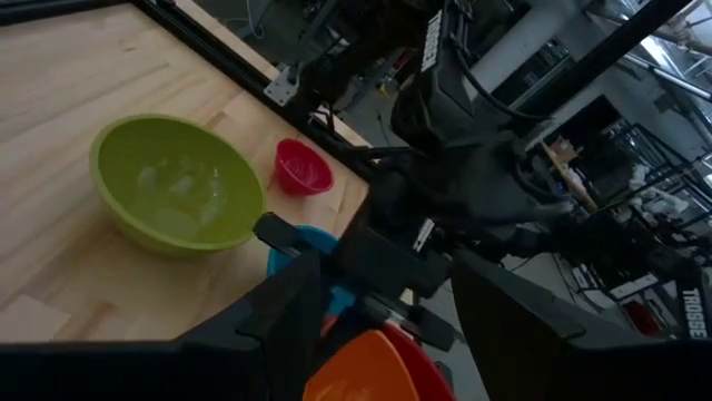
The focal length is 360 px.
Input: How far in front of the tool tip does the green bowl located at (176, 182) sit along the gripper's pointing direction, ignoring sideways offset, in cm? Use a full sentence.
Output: In the pointing direction, the distance still to close between the jaws and the green bowl located at (176, 182) is 35.0 centimeters.
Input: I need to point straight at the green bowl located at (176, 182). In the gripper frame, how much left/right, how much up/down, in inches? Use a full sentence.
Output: The alignment correction needed for the green bowl located at (176, 182) in the gripper's frame is 9.7 inches left and 3.0 inches down.
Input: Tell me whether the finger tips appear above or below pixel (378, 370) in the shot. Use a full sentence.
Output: In the shot, the finger tips are above pixel (378, 370).
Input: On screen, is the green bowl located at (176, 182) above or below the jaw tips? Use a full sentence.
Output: In the picture, the green bowl located at (176, 182) is above the jaw tips.
